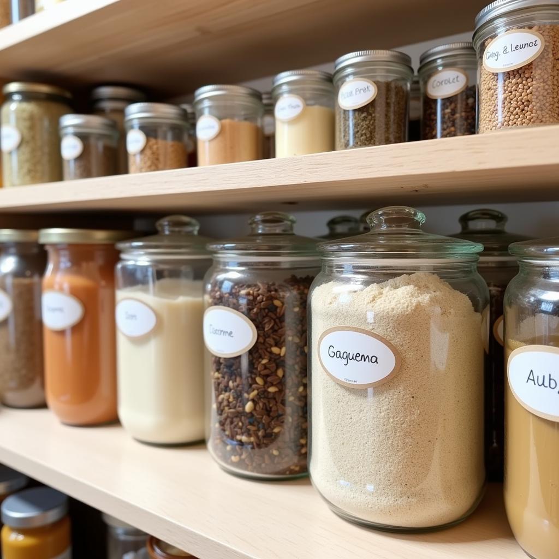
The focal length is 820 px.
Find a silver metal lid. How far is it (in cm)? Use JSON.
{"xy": [372, 58], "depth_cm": 61.3}
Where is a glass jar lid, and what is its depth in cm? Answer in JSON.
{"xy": [400, 239], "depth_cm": 58.1}
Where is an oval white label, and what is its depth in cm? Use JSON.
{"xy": [357, 357], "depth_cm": 56.2}
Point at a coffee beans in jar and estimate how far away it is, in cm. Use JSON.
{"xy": [259, 348], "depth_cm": 64.8}
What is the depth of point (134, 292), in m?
0.751
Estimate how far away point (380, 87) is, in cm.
61.6
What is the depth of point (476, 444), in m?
0.593
